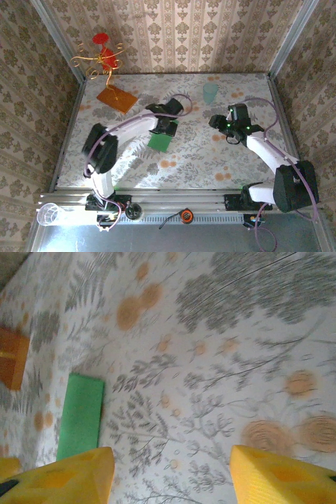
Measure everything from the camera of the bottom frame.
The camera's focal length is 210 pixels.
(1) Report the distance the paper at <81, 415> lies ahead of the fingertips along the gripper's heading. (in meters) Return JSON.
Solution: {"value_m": 0.180}
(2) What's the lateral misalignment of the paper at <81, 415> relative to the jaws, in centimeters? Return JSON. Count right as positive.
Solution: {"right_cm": -12.9}
